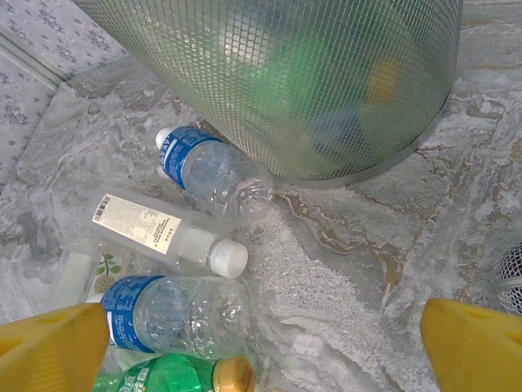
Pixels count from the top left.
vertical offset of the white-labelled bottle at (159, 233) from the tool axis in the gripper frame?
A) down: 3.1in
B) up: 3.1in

A

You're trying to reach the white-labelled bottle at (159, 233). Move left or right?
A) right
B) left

B

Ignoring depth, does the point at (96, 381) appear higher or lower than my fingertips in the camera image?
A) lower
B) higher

A

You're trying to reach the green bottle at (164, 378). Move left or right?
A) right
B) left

B

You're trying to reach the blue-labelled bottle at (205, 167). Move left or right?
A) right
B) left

B

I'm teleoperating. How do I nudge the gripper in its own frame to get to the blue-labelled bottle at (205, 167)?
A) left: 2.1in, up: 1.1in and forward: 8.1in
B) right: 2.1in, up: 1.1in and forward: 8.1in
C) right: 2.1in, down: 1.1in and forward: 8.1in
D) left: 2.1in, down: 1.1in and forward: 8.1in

D

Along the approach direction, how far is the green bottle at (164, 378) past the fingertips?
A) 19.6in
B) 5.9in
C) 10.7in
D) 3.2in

D

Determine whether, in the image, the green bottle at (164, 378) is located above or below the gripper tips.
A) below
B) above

A

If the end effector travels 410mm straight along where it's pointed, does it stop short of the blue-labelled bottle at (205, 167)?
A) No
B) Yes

A

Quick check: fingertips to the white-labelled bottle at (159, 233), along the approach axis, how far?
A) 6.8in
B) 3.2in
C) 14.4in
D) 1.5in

A

